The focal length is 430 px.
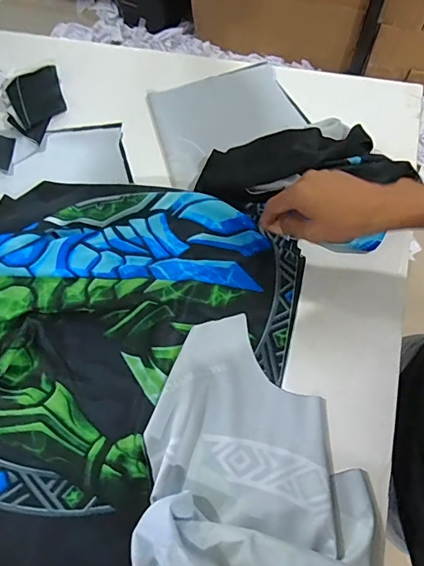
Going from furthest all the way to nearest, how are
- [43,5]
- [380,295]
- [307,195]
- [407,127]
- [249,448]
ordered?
[43,5] → [407,127] → [380,295] → [249,448] → [307,195]

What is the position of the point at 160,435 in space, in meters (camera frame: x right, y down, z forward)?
(-0.059, 0.175, 0.486)

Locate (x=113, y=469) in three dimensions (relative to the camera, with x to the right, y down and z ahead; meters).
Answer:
(-0.111, 0.212, 0.480)

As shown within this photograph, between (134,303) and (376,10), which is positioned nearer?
(134,303)

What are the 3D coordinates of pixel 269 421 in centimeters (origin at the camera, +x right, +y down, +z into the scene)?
(6.6, 16.1, 49.0)

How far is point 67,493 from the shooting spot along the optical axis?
0.479 metres

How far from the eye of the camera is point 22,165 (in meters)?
0.635

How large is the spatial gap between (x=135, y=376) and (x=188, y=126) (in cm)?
36.7

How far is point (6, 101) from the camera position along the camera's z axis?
664 millimetres

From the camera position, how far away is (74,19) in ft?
6.377

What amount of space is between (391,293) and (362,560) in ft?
1.002

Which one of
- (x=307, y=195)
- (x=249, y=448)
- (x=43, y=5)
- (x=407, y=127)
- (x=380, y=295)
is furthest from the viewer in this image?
(x=43, y=5)

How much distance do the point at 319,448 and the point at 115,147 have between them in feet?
1.610

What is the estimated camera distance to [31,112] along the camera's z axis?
65.9 centimetres

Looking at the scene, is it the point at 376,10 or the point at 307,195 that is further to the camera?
the point at 376,10

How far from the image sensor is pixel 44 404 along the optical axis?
51.5 cm

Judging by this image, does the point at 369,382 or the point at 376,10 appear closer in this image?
the point at 369,382

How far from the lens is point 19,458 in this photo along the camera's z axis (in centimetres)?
49.9

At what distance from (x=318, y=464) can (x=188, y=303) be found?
0.792 ft

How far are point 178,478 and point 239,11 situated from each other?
5.568 ft

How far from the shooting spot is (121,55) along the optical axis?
2.289ft

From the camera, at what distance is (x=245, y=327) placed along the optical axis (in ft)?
1.729

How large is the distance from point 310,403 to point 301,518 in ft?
0.402
